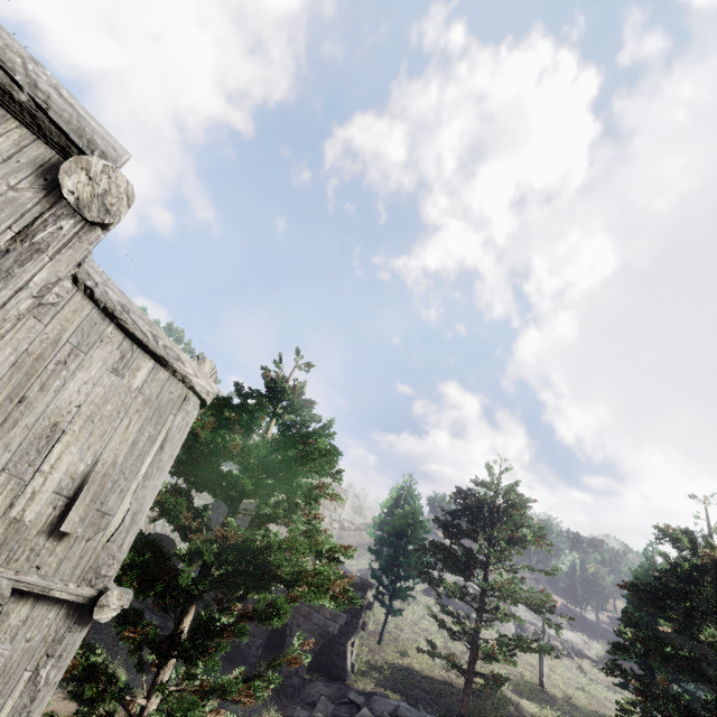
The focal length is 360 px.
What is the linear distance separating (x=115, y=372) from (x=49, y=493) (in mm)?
1422

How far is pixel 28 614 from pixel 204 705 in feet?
18.4

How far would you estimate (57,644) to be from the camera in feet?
12.0

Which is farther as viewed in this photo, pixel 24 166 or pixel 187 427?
pixel 187 427

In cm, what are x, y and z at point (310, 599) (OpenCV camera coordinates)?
(-78, 396, 588)

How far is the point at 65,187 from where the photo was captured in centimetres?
223

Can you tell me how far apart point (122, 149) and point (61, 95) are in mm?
396

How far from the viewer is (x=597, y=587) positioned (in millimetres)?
56656

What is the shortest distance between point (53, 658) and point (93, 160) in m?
4.69

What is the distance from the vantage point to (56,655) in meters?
3.63

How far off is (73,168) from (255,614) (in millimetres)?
6439

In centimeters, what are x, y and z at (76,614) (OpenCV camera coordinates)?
(-298, 271, 379)

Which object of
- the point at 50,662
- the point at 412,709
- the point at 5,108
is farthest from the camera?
the point at 412,709

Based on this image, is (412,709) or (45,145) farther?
(412,709)

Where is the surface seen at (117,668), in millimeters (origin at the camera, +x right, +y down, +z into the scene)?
(-8855, 11361, 13148)

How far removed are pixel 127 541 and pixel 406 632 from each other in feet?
95.7

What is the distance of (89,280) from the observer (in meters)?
4.27

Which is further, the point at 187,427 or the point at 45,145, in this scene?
the point at 187,427

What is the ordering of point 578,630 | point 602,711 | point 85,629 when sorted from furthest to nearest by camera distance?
point 578,630, point 602,711, point 85,629

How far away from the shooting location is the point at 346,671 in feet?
54.5

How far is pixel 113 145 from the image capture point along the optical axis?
251 centimetres

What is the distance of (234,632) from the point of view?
5.75 metres

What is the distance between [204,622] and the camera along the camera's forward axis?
571cm
